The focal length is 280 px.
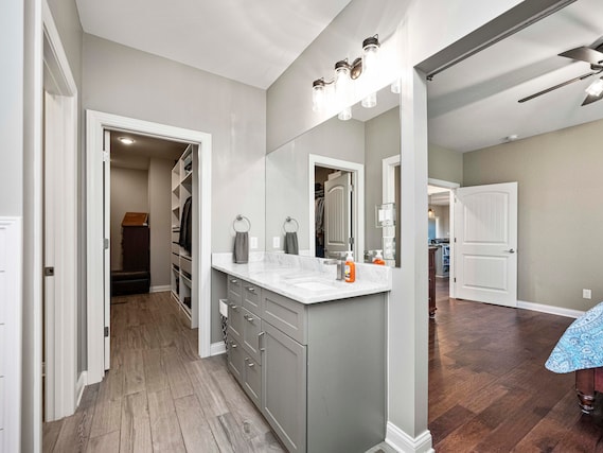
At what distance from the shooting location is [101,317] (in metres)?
2.32

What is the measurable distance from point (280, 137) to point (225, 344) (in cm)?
209

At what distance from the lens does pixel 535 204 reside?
4179 millimetres

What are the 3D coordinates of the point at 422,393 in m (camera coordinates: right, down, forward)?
(0.64, 0.88, 1.47)

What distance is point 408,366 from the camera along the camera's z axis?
1.47 m

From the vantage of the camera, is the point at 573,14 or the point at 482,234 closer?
the point at 573,14

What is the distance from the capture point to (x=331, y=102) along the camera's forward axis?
6.88 feet

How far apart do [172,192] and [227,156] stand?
3.42m

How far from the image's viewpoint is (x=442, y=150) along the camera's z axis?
15.6 ft

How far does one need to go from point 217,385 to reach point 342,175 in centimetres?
187

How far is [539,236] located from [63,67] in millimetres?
5672

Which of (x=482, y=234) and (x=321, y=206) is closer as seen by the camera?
(x=321, y=206)

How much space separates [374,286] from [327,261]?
2.07ft

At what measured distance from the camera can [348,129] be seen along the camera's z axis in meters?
2.01

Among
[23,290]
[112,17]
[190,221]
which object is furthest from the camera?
[190,221]

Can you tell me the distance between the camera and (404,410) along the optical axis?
1.49m

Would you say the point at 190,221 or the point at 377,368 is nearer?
the point at 377,368

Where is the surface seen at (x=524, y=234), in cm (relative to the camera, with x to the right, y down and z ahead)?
(352, 13, 431)

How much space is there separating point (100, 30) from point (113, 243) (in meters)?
4.82

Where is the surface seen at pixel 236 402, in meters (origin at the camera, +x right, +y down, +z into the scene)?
(-0.44, 1.21, 1.96)

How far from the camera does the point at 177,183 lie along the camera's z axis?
506 centimetres

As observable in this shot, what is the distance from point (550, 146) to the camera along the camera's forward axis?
4.01 m

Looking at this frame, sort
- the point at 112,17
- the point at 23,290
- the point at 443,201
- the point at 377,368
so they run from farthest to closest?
1. the point at 443,201
2. the point at 112,17
3. the point at 377,368
4. the point at 23,290
